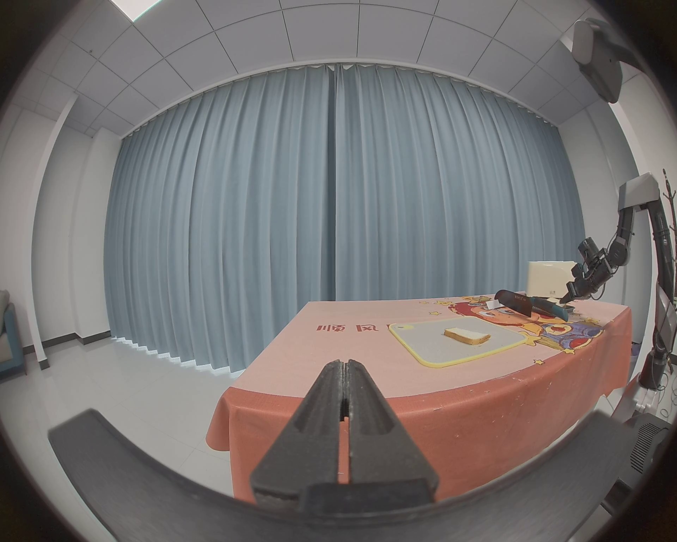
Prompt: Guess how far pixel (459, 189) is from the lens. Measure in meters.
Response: 1.197 meters

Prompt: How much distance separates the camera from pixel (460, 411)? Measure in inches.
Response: 5.7 inches

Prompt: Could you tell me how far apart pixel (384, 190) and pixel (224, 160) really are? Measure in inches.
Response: 52.2 inches

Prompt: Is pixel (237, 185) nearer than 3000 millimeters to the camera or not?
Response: yes

